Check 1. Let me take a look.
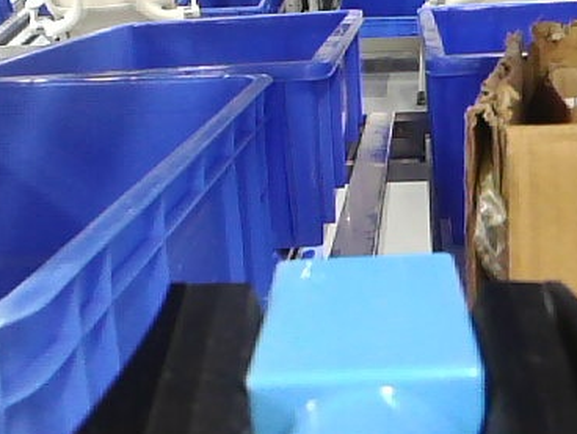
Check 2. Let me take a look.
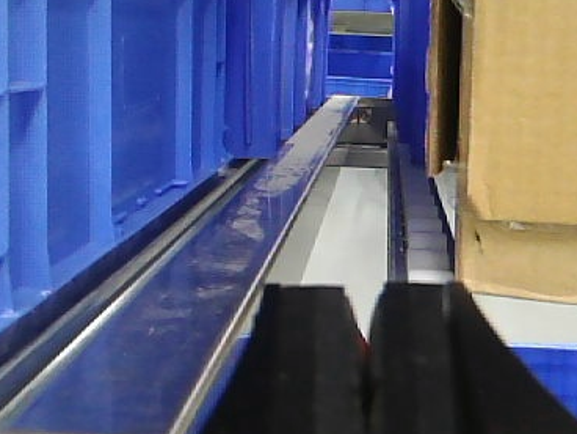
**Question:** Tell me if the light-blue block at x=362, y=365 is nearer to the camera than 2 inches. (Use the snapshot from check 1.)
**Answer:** no

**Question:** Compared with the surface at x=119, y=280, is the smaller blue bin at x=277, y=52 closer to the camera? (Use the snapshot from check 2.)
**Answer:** no

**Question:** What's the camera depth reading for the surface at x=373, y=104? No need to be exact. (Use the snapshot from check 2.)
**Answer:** about 43 inches

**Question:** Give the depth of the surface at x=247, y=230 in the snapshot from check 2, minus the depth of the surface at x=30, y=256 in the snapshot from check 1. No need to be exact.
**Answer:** -13 inches

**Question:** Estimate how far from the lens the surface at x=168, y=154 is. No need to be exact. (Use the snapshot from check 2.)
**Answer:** about 19 inches

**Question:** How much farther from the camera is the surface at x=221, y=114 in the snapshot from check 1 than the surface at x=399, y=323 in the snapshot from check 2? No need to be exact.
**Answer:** 15 inches

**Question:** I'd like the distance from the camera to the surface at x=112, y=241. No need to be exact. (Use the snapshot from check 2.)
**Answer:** about 14 inches

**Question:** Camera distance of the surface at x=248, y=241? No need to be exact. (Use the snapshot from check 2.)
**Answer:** about 14 inches

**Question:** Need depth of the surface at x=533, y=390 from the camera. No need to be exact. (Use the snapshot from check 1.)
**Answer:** about 3 inches

